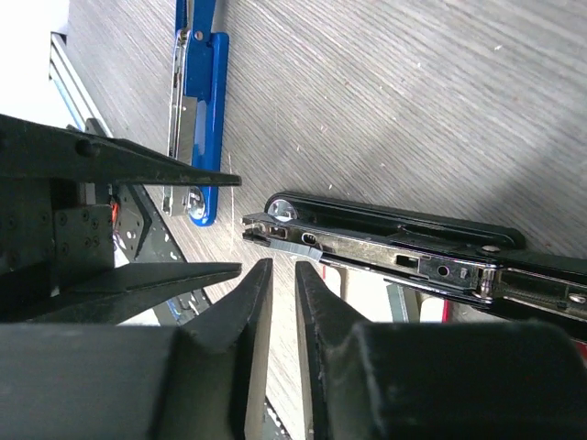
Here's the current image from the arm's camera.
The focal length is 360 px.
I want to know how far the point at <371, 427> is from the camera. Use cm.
about 3.0 centimetres

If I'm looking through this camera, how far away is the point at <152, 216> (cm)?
about 38.9 centimetres

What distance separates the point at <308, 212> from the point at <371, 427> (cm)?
about 18.7 centimetres

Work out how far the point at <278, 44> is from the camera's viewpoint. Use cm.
about 22.7 centimetres

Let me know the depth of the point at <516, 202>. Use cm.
about 14.5 centimetres

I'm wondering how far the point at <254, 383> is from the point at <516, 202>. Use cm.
about 13.2 centimetres

